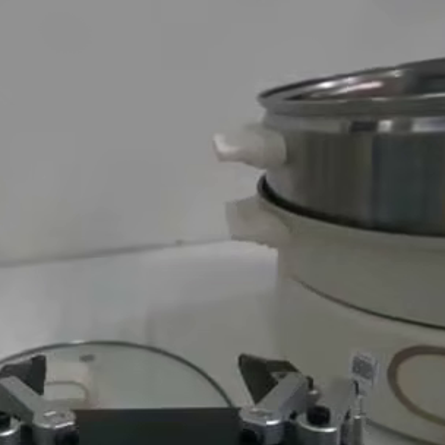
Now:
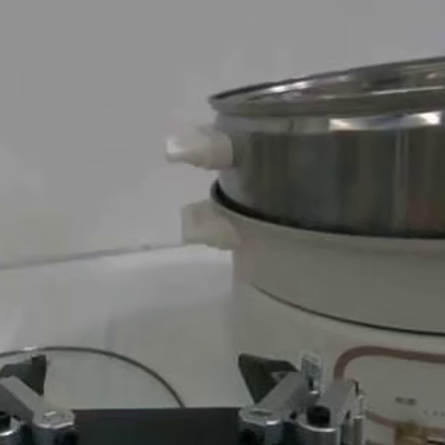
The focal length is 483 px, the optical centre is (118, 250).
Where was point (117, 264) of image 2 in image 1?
[152, 258]
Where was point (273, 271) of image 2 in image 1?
[322, 269]
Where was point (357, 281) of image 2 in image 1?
[413, 281]
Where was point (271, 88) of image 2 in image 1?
[320, 84]
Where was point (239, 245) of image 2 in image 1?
[288, 242]
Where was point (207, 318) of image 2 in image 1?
[246, 313]
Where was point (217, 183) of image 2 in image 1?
[263, 180]
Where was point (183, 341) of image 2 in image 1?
[224, 337]
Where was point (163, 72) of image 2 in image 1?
[199, 65]
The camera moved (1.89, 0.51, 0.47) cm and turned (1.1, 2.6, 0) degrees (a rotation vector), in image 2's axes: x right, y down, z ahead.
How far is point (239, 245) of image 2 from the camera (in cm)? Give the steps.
Same point in image 1: (288, 242)
Lens distortion: small
Corrected for the turn = (288, 242) rotated by (-1.1, -2.6, 0) degrees = (264, 251)
Parallax in x = 264 - 239 = 25 px
Pixels from centre = 264 - 118 = 146 px
Depth = (focal length · move right - pixels from centre · move ahead) / parallax = (483 · 1.89 - 146 · 0.47) / 25 = (912.87 - 68.62) / 25 = 844.25 / 25 = 33.8 cm
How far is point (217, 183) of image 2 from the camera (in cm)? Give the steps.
Same point in image 1: (263, 180)
Lens distortion: small
Corrected for the turn = (263, 180) rotated by (-1.1, -2.6, 0) degrees = (239, 190)
Parallax in x = 239 - 217 = 22 px
Pixels from centre = 239 - 118 = 121 px
Depth = (focal length · move right - pixels from centre · move ahead) / parallax = (483 · 1.89 - 121 · 0.47) / 22 = (912.87 - 56.87) / 22 = 856 / 22 = 38.9 cm
